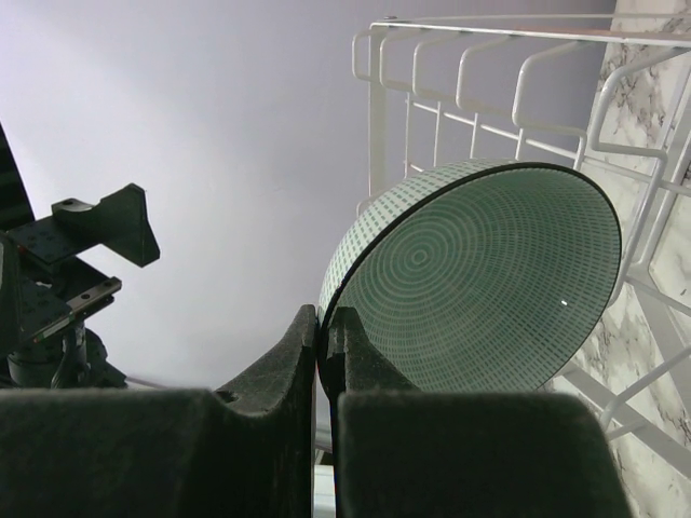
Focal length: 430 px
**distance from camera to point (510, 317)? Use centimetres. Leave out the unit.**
18.6

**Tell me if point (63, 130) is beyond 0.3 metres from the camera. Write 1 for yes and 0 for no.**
1

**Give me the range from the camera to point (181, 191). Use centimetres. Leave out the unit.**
68.3

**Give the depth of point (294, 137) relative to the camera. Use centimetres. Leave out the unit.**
59.7

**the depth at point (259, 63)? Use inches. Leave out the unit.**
22.2

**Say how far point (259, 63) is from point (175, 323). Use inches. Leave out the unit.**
20.0

